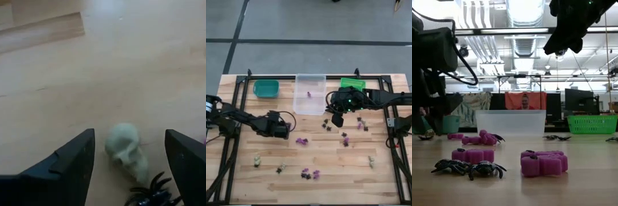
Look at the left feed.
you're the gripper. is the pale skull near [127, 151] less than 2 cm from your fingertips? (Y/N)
Y.

